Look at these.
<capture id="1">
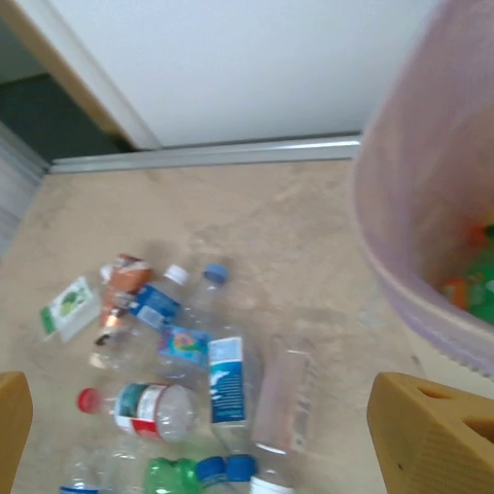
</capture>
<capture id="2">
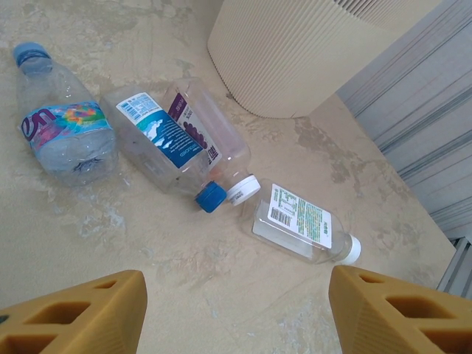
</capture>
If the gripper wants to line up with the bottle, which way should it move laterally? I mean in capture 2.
left
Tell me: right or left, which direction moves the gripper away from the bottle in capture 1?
right
